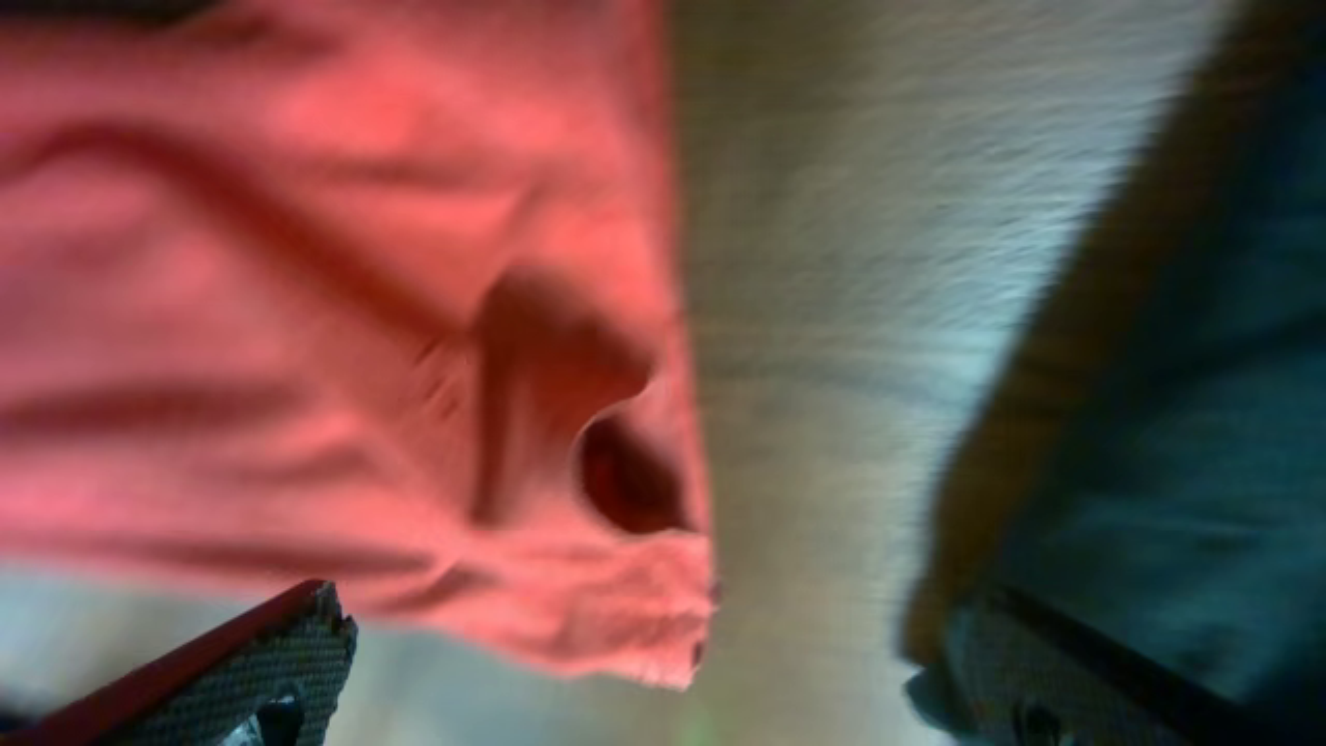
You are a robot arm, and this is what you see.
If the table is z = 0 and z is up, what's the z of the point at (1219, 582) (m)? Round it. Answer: approximately 0.04 metres
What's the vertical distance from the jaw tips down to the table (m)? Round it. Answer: approximately 0.07 metres
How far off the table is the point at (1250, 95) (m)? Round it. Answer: approximately 0.00 metres
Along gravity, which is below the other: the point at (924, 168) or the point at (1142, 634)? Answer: the point at (924, 168)
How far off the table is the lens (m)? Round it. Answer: approximately 0.12 metres
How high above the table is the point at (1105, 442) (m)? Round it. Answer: approximately 0.02 metres
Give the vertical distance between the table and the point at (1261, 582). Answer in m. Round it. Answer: approximately 0.04 metres
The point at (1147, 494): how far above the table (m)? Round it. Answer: approximately 0.03 metres
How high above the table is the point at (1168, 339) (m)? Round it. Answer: approximately 0.02 metres
